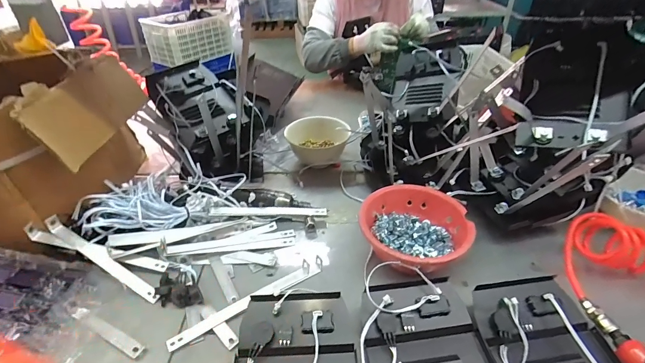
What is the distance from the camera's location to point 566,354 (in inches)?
16.67

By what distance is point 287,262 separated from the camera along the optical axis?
557 mm

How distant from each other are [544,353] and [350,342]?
0.258 meters

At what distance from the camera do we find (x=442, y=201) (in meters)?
0.577

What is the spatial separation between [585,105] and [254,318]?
2.046 feet

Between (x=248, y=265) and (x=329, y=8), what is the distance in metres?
1.041

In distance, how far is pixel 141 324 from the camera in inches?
18.67

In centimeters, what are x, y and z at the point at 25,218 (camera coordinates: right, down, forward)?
(-47.2, 5.9, 53.3)

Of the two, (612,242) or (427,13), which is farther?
(427,13)

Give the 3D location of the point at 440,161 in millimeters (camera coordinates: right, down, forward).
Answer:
(250, -42, 708)

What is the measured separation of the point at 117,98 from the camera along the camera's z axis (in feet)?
2.024

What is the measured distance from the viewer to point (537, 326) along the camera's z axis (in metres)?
0.458

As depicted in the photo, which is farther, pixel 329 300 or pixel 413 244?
pixel 413 244

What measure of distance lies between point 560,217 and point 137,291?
2.351 feet

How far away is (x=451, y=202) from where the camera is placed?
1.884 feet

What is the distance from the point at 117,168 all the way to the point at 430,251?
0.628m

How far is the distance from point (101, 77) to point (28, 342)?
425 millimetres

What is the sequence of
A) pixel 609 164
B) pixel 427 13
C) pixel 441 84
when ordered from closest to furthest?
1. pixel 609 164
2. pixel 441 84
3. pixel 427 13

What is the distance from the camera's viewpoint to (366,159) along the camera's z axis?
2.433ft

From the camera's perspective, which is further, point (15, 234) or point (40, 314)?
point (15, 234)

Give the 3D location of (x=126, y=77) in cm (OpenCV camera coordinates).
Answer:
(-38.5, -20.5, 66.0)

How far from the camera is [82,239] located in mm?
550

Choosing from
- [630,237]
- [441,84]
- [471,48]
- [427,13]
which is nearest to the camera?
[630,237]
